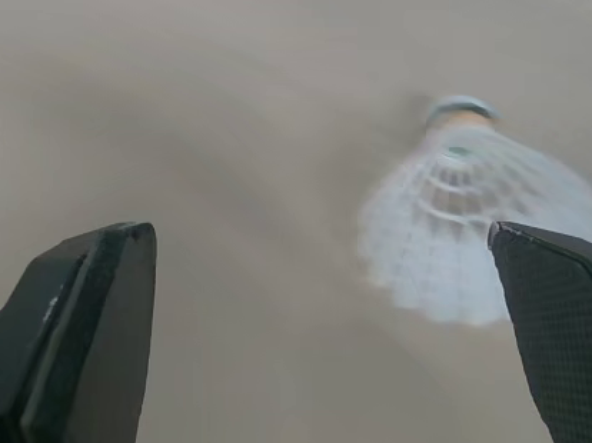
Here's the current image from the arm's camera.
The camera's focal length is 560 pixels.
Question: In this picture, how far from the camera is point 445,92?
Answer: It's about 20.6 centimetres away.

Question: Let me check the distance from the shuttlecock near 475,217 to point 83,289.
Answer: Around 13.6 centimetres, point to point.

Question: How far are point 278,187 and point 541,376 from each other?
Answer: My estimate is 9.6 centimetres.

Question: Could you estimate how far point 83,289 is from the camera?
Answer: Close to 6.8 centimetres.

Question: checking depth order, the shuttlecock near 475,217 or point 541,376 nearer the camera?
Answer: Should be point 541,376.

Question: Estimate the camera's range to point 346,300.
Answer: Depth: 14.7 centimetres.

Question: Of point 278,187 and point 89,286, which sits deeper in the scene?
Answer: Farther: point 278,187

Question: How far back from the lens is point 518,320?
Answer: 9.6 centimetres from the camera.

